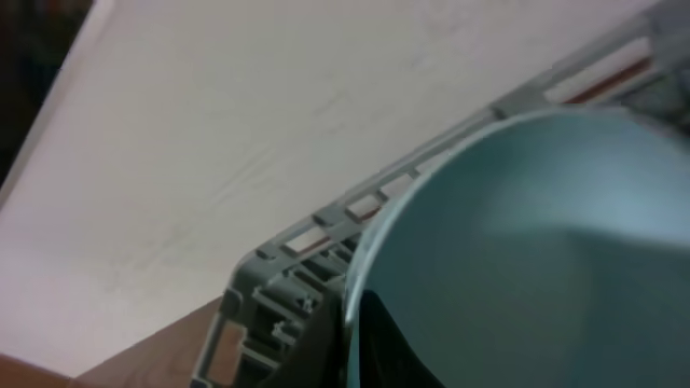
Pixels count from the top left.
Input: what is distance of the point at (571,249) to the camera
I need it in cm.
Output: 14.0
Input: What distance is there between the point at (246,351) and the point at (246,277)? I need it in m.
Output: 0.080
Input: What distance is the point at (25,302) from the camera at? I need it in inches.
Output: 29.5
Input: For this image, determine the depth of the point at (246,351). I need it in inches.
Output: 14.3
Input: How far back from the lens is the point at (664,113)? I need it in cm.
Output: 22.9
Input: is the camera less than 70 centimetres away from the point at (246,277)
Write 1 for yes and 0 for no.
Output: 1
